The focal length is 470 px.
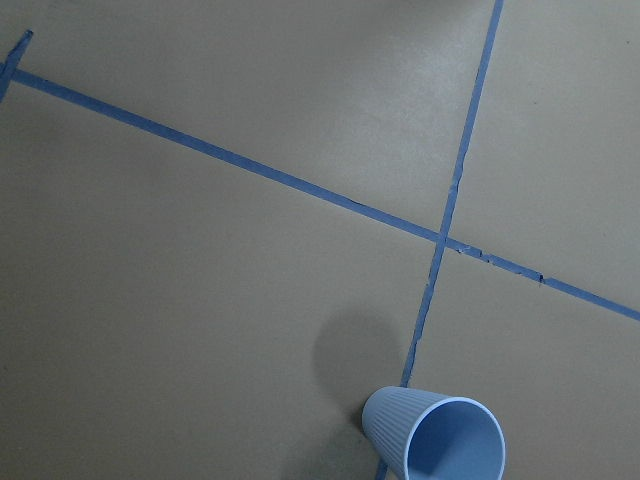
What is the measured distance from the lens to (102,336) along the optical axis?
361mm

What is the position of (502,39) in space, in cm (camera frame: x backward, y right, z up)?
(-50.6, 19.8, 22.2)

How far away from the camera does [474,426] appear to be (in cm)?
36.1

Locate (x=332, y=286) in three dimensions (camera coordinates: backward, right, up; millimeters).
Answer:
(-423, 11, -40)

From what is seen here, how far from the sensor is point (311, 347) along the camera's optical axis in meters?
0.412

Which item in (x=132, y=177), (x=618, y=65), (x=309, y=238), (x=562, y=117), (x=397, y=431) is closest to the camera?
(x=397, y=431)

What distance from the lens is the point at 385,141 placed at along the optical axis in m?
0.452

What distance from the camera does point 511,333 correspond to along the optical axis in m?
0.478

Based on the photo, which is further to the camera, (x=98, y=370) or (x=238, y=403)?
(x=238, y=403)

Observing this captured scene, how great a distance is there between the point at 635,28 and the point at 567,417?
476mm

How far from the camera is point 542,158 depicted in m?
0.509

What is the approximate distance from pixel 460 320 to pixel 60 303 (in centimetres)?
35.5

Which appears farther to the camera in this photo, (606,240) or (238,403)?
(606,240)

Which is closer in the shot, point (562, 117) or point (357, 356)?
point (357, 356)

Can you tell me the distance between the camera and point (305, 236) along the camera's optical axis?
41.8 cm

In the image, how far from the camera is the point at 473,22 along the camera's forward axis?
1.628 feet

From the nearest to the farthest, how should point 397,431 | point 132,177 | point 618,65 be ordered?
point 397,431 → point 132,177 → point 618,65

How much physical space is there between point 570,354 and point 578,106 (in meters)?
0.280

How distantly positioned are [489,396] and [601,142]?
321 mm

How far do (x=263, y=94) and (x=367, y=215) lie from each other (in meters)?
0.145

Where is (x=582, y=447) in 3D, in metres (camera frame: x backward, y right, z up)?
(-0.494, 0.280, -0.219)

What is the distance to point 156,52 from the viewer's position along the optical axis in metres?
0.391
